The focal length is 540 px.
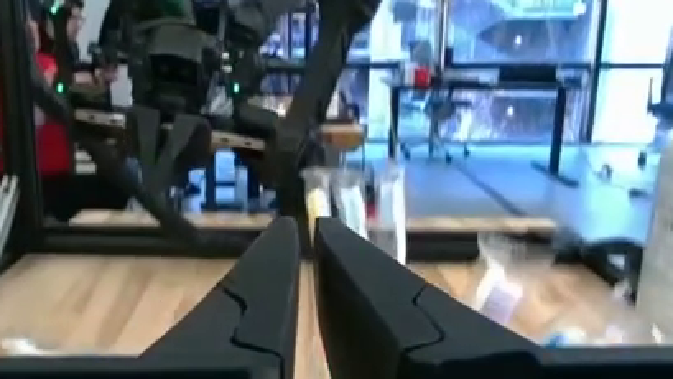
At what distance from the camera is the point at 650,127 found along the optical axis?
480.9 centimetres

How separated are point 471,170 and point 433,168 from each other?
29.1 cm

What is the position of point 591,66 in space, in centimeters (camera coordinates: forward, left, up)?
(469.9, -209.8, 103.0)

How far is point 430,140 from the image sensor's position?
4631mm

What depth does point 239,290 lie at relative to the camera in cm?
7.3

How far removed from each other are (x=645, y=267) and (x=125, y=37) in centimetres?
45.5

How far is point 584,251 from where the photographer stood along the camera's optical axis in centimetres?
71.5

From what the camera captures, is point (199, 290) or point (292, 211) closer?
point (199, 290)

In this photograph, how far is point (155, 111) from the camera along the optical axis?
1.436 feet

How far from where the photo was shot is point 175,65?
429mm

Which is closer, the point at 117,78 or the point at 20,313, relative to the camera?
the point at 117,78

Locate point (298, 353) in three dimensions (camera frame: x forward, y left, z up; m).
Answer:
(0.499, 0.036, -0.149)

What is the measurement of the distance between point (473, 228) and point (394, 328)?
758 millimetres

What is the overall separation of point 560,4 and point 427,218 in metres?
4.321

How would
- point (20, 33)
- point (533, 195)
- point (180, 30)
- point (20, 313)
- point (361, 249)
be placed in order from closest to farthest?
point (361, 249) < point (180, 30) < point (20, 313) < point (20, 33) < point (533, 195)

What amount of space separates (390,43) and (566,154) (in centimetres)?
172.0

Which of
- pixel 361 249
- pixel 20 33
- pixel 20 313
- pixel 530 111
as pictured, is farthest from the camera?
pixel 530 111

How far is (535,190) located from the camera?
13.121ft

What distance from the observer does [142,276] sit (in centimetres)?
63.1

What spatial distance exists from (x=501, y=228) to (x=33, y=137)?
648 millimetres

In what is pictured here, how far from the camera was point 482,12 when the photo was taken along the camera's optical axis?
452.0 centimetres

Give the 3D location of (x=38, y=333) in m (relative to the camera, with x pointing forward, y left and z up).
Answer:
(0.496, 0.290, -0.141)

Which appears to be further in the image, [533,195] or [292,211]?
[533,195]
